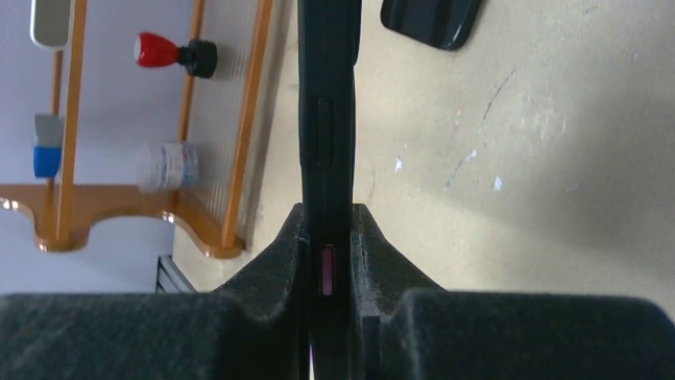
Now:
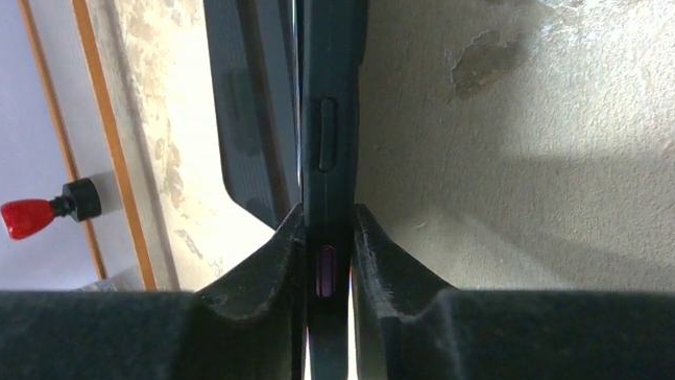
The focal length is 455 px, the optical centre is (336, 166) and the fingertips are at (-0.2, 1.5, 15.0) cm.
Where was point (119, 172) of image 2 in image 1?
[258, 37]
